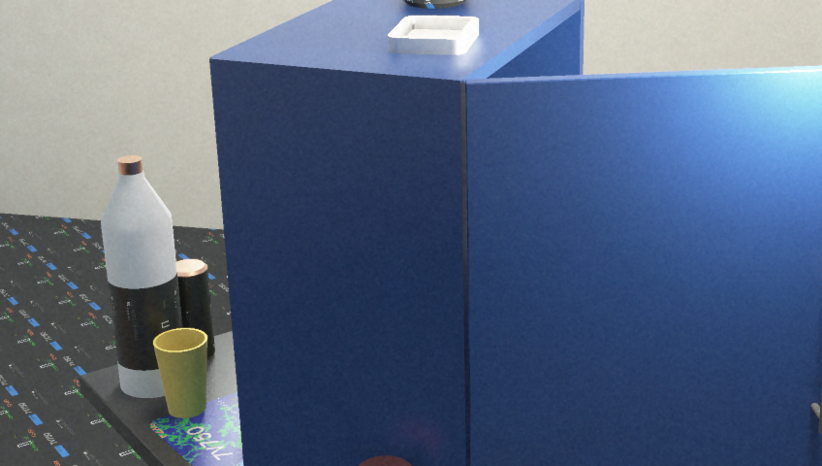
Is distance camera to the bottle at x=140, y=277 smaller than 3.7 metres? yes
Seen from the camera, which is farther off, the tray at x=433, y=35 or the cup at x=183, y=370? the cup
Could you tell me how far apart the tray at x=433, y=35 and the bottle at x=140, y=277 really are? 0.58 metres
